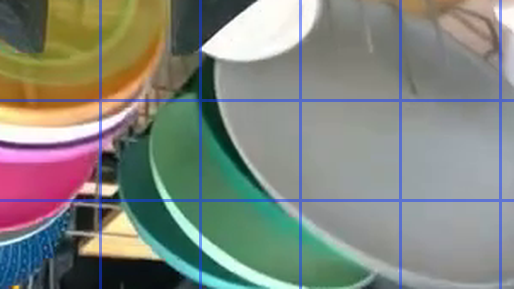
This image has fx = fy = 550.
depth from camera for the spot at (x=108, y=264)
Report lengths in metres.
2.459 metres.
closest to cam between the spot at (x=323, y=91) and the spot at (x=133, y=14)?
The spot at (x=133, y=14).
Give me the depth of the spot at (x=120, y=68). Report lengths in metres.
0.325 metres.
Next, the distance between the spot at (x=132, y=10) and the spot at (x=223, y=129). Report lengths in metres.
0.105 metres.
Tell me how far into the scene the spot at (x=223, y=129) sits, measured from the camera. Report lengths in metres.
0.398 metres.
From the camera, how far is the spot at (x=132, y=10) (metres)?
0.350 metres.
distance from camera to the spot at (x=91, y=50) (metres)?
0.325 metres.
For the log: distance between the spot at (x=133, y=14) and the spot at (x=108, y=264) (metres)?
2.280 metres.
